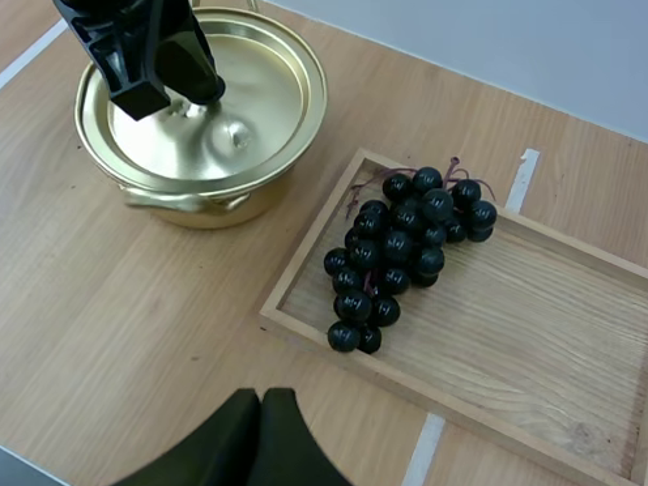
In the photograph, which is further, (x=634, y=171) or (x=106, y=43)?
(x=634, y=171)

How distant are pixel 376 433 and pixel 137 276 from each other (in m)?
0.20

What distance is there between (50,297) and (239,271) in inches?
5.27

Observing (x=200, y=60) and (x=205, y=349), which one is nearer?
(x=200, y=60)

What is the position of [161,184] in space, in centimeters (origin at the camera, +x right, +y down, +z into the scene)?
(-10.0, -3.5, 31.2)

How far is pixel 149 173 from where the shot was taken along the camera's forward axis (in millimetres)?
320

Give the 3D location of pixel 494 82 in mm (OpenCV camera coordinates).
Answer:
(159, -149, 480)

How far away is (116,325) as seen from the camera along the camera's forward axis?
1.135 feet

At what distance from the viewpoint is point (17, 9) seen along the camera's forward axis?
504mm

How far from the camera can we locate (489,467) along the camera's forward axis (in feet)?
1.02

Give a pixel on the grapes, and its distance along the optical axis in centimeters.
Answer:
[403, 248], 32.2 centimeters

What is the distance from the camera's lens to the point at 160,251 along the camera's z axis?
0.38 m

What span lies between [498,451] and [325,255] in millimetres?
175

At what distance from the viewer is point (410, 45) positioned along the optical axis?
492mm

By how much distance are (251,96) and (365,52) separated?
182 mm

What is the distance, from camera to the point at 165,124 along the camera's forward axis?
1.114ft

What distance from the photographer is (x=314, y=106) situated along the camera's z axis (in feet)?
1.17
